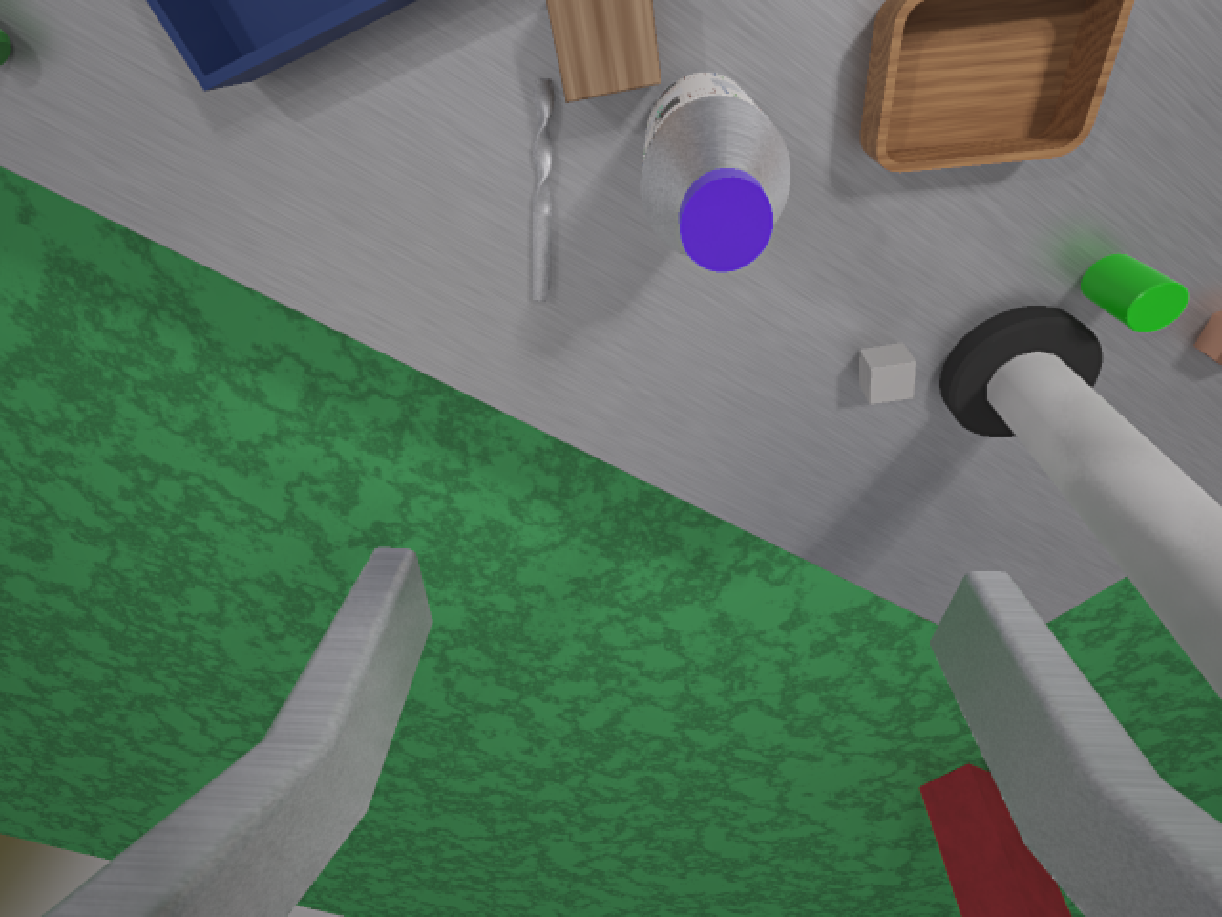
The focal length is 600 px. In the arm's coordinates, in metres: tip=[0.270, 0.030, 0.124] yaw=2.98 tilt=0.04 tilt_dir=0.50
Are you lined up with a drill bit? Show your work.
Drill bit: at (543, 193)
Going straight down, the gripper lands at: (669, 231)
Offset right in the picture: about -0.071 m
Offset up in the picture: about -0.020 m (as if seen from straight overhead; perspective puts the point's pixel above the landing spot)
Picture right, in the arm's axes = (cos(yaw), sin(yaw)) = (cos(2.98), sin(2.98)) = (-0.987, 0.161)
Picture up, in the arm's axes = (-sin(yaw), cos(yaw)) = (-0.161, -0.987)
Move = offset right * picture right + offset up * picture up = -0.071 * (-0.987, 0.161) + (-0.020) * (-0.161, -0.987) = (0.073, 0.008) m
New position = tip + move = (0.270, 0.030) + (0.073, 0.008) = (0.343, 0.038) m
Distance to move = sqrt(0.073^2 + 0.008^2) = 0.073 m
Lined up (within 0.02 m)? 0.073 >= 0.02, so no
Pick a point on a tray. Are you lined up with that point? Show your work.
Tray: at (986, 79)
Going straight down, the gripper lands at: (669, 231)
Offset right in the picture: about 0.159 m
Offset up in the picture: about 0.043 m
Picture right, in the arm's axes = (cos(yaw), sin(yaw)) = (cos(2.98), sin(2.98)) = (-0.987, 0.161)
Picture up, in the arm's axes = (-sin(yaw), cos(yaw)) = (-0.161, -0.987)
Move = offset right * picture right + offset up * picture up = 0.159 * (-0.987, 0.161) + 0.043 * (-0.161, -0.987) = (-0.164, -0.017) m
New position = tip + move = (0.270, 0.030) + (-0.164, -0.017) = (0.106, 0.013) m
Distance to move = sqrt((-0.164)^2 + (-0.017)^2) = 0.165 m
Lined up (within 0.02 m)? 0.165 >= 0.02, so no
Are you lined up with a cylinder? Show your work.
Cylinder: at (1135, 293)
Going straight down, the gripper lands at: (669, 231)
Offset right in the picture: about 0.258 m
Offset up in the picture: about -0.050 m
Picture right, in the arm's axes = (cos(yaw), sin(yaw)) = (cos(2.98), sin(2.98)) = (-0.987, 0.161)
Picture up, in the arm's axes = (-sin(yaw), cos(yaw)) = (-0.161, -0.987)
Move = offset right * picture right + offset up * picture up = 0.258 * (-0.987, 0.161) + (-0.050) * (-0.161, -0.987) = (-0.247, 0.091) m
New position = tip + move = (0.270, 0.030) + (-0.247, 0.091) = (0.023, 0.121) m
Distance to move = sqrt((-0.247)^2 + 0.091^2) = 0.263 m
Lined up (within 0.02 m)? 0.263 >= 0.02, so no
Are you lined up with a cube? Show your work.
Cube: at (604, 46)
Going straight down, the gripper lands at: (669, 231)
Offset right in the picture: about -0.033 m
Offset up in the picture: about 0.054 m
Picture right, in the arm's axes = (cos(yaw), sin(yaw)) = (cos(2.98), sin(2.98)) = (-0.987, 0.161)
Picture up, in the arm's axes = (-sin(yaw), cos(yaw)) = (-0.161, -0.987)
Move = offset right * picture right + offset up * picture up = -0.033 * (-0.987, 0.161) + 0.054 * (-0.161, -0.987) = (0.024, -0.059) m
New position = tip + move = (0.270, 0.030) + (0.024, -0.059) = (0.294, -0.029) m
Distance to move = sqrt(0.024^2 + (-0.059)^2) = 0.064 m
Lined up (within 0.02 m)? 0.064 >= 0.02, so no
